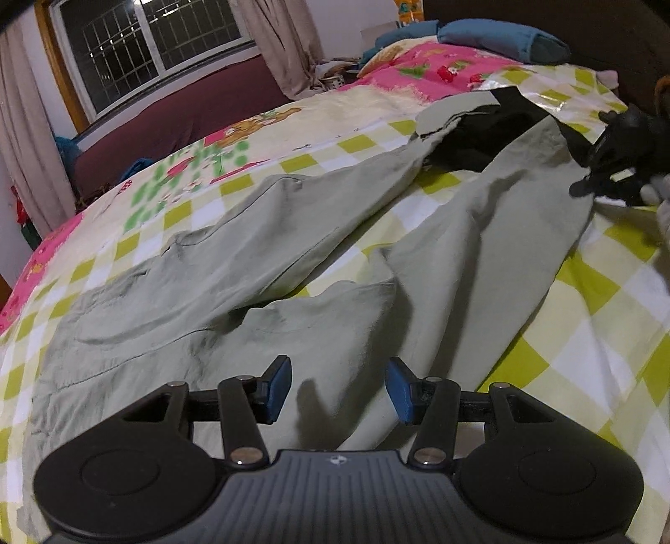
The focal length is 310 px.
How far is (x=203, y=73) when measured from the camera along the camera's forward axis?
156.1cm

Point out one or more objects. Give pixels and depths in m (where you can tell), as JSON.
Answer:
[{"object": "checked bed sheet", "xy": [586, 334]}, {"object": "pale green pants", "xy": [235, 268], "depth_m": 0.275}, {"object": "black garment", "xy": [473, 142], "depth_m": 0.323}]

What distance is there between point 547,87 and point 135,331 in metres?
0.802

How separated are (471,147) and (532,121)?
104mm

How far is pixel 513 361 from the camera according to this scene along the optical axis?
0.157 m

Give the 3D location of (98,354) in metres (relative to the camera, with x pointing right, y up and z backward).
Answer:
(-0.214, -0.059, -0.216)

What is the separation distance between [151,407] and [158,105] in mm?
2199

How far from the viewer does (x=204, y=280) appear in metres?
0.288

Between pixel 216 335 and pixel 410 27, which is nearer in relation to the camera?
pixel 216 335

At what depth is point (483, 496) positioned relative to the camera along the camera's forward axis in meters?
0.044

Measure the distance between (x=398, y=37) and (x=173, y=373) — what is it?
51.55 inches

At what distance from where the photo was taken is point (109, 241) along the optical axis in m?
0.492

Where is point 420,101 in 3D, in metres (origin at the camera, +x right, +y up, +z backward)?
(0.187, 0.418, -0.589)

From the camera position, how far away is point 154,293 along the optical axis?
29.3 centimetres

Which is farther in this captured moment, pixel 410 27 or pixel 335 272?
pixel 410 27

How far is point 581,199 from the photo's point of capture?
0.226 meters

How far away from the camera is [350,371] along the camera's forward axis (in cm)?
15.9

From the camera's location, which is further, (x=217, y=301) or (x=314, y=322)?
(x=217, y=301)
